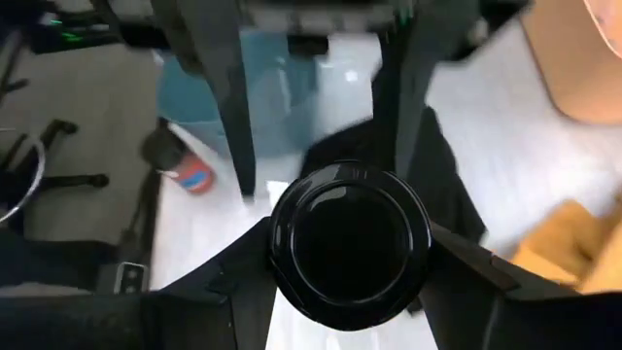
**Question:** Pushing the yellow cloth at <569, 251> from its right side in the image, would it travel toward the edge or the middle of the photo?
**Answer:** The middle

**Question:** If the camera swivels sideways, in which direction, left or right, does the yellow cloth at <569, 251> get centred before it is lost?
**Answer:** Right

